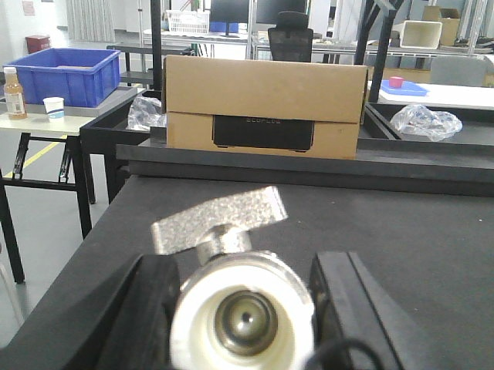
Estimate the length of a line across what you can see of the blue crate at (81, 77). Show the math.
True size: about 41.6 cm
Edge pixels: (18, 75), (120, 79)
Apparent size = sqrt((120 - 18)^2 + (79 - 75)^2) = 102 px
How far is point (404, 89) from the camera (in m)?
2.12
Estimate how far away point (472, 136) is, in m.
1.62
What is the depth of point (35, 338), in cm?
7.2
